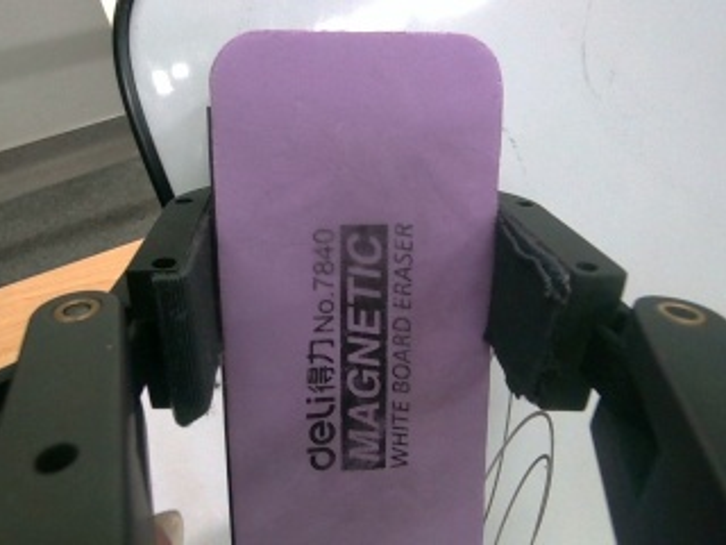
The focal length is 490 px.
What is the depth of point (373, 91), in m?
0.091
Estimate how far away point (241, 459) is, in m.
0.098
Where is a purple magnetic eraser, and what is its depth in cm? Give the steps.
Pixel: (355, 116)
Endpoints: (221, 288), (488, 288)
Span in the image = 488 - 221 = 267 px
Actual span ≈ 5.3 cm
Depth = focal length · actual span / span in the image = 490 · 5.3 / 267 = 9.7 cm
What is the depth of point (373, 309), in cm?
9.7
